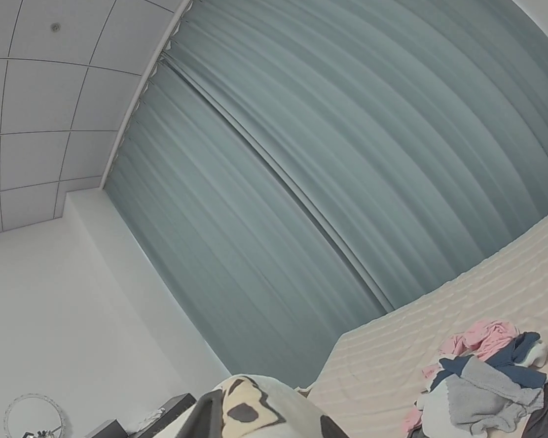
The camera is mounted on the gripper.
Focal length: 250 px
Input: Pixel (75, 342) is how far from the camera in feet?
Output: 5.4
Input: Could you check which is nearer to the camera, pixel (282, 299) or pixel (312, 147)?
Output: pixel (312, 147)
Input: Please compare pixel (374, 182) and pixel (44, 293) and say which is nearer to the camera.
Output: pixel (374, 182)
